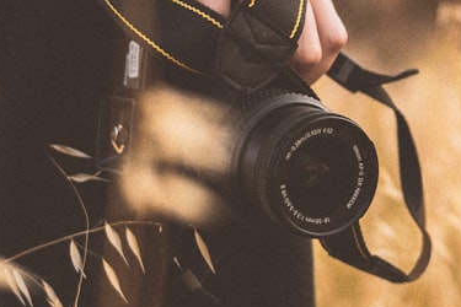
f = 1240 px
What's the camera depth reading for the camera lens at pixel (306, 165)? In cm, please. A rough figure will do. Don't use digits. Sixty-one centimetres
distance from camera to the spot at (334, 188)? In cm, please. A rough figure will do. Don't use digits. Sixty-two centimetres
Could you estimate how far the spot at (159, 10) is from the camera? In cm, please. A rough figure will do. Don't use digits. Fifty-eight centimetres
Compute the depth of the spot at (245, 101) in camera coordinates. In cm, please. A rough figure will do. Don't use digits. Sixty centimetres
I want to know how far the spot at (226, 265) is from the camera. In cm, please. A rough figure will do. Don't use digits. Sixty-six centimetres
